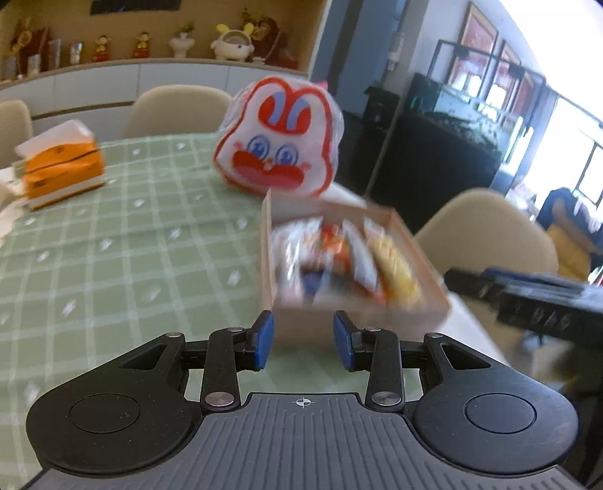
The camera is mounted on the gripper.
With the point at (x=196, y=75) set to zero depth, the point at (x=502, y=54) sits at 105.7 cm.
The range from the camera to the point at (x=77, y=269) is 25.6 cm.
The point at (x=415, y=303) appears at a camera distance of 27.9 cm.
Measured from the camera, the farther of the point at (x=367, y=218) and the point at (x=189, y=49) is the point at (x=189, y=49).
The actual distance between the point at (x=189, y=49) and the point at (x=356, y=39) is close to 213.4 cm.
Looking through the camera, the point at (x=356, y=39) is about 238.9 cm away.
